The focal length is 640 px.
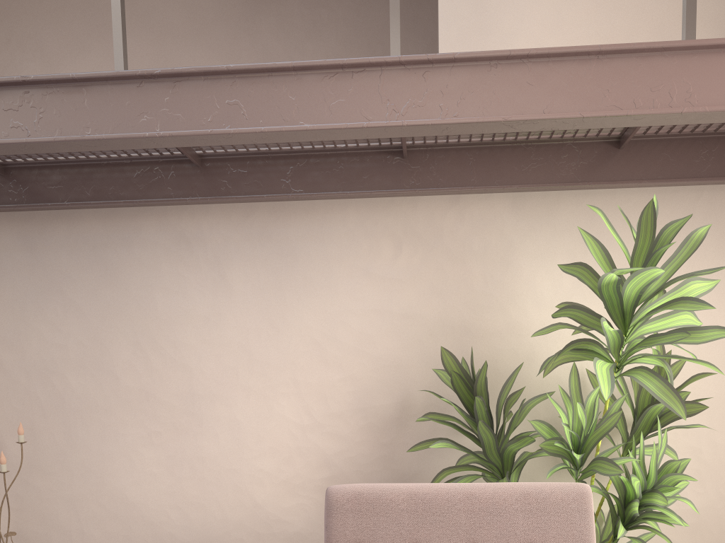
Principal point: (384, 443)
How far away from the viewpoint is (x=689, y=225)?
8.58 feet

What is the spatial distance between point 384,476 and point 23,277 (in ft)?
5.96

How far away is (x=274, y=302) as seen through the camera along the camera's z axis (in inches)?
109

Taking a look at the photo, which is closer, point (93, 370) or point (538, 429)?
point (538, 429)

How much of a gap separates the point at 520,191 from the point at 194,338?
59.6 inches

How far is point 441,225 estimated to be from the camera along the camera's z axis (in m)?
2.68

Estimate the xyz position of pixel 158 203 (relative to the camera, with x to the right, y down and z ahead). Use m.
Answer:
(-0.96, -1.01, 2.71)

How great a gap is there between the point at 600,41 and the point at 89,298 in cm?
243

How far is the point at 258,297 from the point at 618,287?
4.93ft

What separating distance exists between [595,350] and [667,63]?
0.86 meters

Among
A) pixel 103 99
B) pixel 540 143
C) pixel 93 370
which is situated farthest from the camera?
pixel 93 370

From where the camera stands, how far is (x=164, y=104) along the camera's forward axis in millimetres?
2021

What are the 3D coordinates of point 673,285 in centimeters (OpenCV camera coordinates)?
(119, -65, 264)

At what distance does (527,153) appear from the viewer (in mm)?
2619

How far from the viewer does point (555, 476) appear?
275 centimetres

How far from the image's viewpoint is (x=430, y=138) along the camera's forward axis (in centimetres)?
257

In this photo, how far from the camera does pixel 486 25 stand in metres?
2.69

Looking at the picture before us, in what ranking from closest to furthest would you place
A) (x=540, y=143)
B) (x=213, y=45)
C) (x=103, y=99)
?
(x=103, y=99) → (x=540, y=143) → (x=213, y=45)

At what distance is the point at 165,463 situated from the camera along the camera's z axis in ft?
9.38

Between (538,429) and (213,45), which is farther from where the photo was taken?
(213,45)

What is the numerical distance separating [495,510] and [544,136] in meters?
1.63

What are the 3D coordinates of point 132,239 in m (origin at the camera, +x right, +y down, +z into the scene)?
(-1.09, -0.88, 2.78)

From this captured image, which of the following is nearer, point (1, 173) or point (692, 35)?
point (692, 35)
